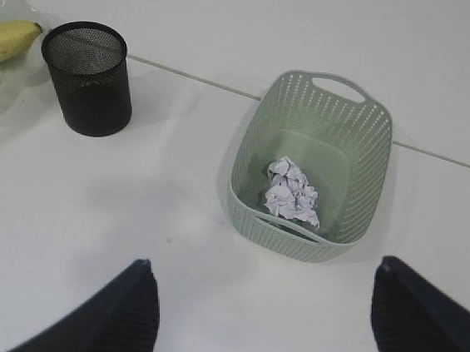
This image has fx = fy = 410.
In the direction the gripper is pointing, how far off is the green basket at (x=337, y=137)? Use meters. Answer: That'd be 0.420 meters.
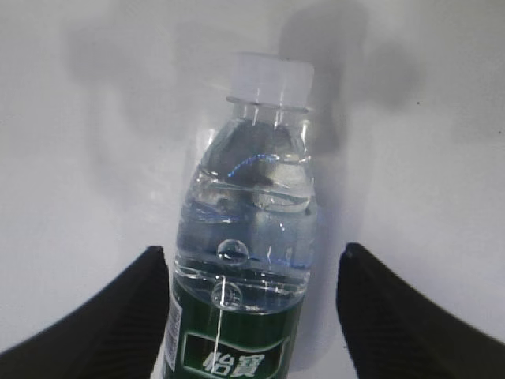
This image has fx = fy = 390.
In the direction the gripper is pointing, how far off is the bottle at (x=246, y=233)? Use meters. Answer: That'd be 0.024 meters.
